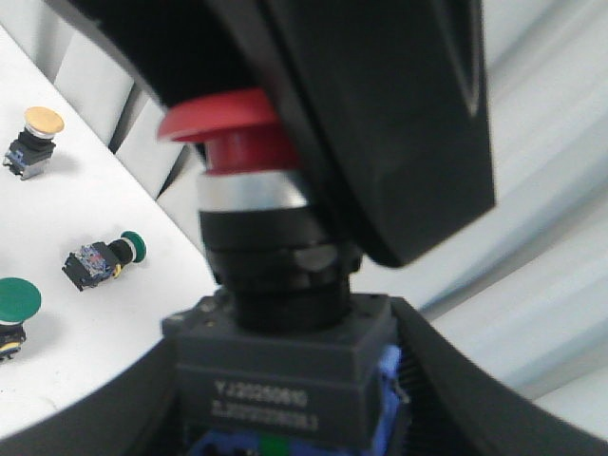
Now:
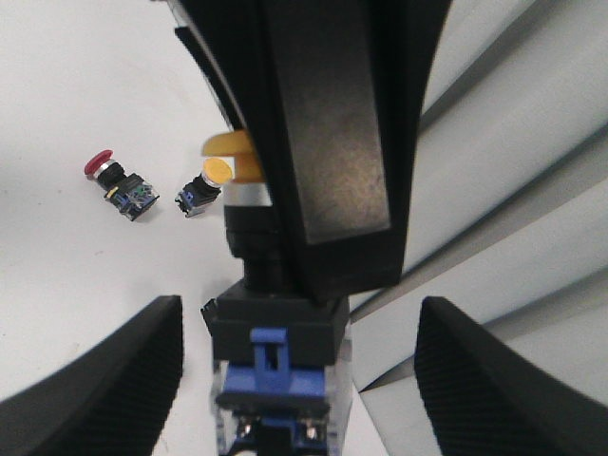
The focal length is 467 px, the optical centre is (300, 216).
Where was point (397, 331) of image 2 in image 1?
hidden
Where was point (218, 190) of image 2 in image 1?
[50, 142]
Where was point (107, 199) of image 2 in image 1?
out of view
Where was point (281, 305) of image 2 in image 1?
moved
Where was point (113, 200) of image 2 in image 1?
out of view
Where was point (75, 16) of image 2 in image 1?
out of view
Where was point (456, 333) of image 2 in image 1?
on the gripper
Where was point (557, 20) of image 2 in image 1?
out of view
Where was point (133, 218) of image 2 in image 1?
out of view
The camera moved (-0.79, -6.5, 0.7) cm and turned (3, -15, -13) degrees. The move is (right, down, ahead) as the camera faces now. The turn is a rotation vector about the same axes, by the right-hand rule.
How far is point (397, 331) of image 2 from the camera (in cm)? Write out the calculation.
Match in image 1: hidden, so can't triangulate
Depth by eye ≈ 53.1 cm
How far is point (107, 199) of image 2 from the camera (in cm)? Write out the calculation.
Match in image 1: out of view, so can't triangulate
Depth by eye ≈ 52.5 cm
